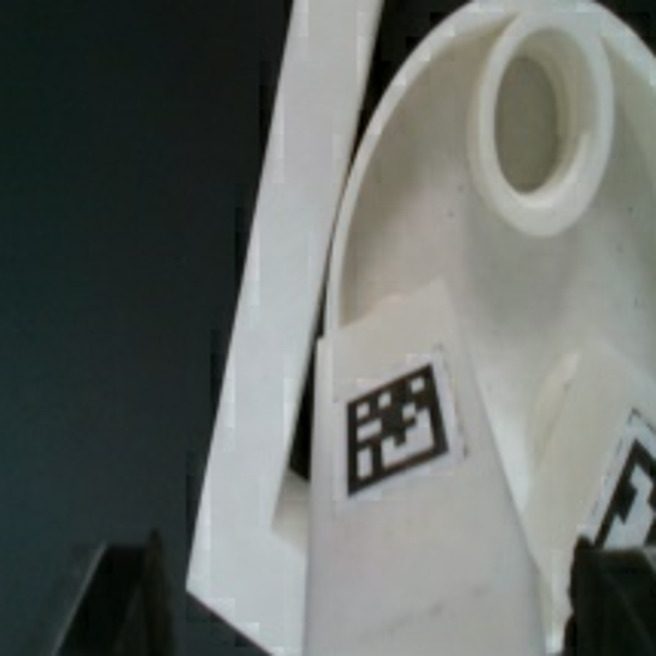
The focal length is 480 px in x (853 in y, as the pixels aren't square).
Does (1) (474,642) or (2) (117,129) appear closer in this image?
(1) (474,642)

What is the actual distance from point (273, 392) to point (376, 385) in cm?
3.4

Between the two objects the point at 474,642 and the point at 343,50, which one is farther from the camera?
the point at 343,50

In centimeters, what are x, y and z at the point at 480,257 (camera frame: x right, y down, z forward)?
(4.7, -1.2, 14.7)

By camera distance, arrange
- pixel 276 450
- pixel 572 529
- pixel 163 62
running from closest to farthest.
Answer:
pixel 572 529
pixel 276 450
pixel 163 62

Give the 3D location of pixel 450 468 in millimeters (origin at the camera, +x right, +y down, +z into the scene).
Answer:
(23, 15, 91)

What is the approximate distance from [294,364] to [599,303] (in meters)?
0.092

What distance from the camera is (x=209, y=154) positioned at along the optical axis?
158 mm

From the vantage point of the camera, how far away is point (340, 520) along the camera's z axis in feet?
0.302

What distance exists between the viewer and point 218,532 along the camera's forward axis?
14.0 cm

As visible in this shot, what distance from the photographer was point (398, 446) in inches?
3.87

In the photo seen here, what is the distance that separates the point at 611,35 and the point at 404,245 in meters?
0.061

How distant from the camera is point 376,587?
0.080 metres

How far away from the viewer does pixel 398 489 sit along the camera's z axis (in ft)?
0.301

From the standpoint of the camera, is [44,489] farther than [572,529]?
Yes

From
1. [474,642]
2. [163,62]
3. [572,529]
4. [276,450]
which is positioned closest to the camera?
[474,642]

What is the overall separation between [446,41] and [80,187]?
0.121 metres

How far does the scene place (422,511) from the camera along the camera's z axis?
0.087 metres

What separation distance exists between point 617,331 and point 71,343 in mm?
177

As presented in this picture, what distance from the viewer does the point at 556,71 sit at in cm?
13.8

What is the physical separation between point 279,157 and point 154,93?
0.056 m

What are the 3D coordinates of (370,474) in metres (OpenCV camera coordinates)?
(0.009, 0.017, 0.096)

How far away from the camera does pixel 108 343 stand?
0.550 feet
